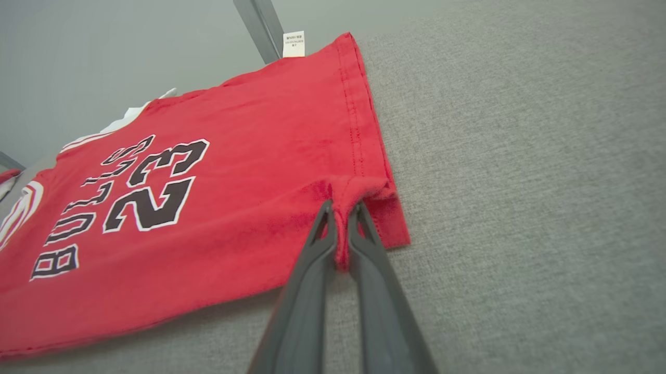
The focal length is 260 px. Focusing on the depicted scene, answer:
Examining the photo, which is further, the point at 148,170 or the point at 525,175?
the point at 148,170

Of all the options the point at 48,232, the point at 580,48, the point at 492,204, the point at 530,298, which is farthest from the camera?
the point at 48,232

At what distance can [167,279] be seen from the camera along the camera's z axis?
0.137 meters

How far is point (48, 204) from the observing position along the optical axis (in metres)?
0.246

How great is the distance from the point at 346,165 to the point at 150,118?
0.931 feet

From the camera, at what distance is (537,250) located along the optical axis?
10.5cm

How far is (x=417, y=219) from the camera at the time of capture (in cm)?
12.8

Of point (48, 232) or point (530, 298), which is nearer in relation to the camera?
point (530, 298)

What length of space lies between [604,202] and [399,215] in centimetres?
8.9

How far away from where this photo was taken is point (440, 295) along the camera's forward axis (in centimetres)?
10.7

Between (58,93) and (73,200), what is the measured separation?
0.718m

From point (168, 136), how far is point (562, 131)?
0.313 m

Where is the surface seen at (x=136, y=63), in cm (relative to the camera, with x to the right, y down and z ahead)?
(-49.1, -30.8, 62.4)

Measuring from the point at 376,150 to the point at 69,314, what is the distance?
20.7 cm

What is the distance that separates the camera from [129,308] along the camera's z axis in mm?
136

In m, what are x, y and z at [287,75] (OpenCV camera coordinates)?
(-0.047, -0.116, 0.268)

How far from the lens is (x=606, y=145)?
0.123m

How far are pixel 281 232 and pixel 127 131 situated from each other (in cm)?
29.7

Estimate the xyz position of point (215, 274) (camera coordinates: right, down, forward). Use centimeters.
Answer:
(-6.1, 4.6, 13.2)

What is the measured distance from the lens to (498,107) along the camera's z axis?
15.8 cm

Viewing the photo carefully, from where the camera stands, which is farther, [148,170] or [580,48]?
[148,170]

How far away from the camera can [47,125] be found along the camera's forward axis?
29.03 inches

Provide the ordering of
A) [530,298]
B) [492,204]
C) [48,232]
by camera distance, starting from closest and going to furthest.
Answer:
[530,298], [492,204], [48,232]
